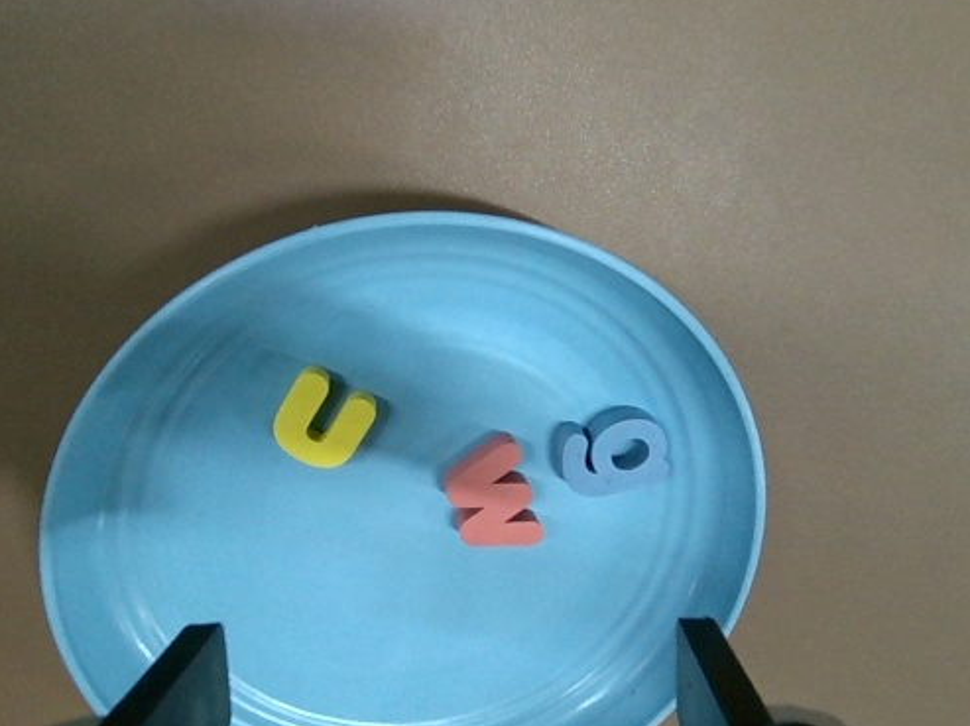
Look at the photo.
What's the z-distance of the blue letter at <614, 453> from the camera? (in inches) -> 9.0
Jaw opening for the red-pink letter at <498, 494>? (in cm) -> 2.3
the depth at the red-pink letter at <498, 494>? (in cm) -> 22.5
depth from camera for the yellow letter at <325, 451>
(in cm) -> 20.5
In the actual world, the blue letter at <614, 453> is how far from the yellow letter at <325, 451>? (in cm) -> 8.4
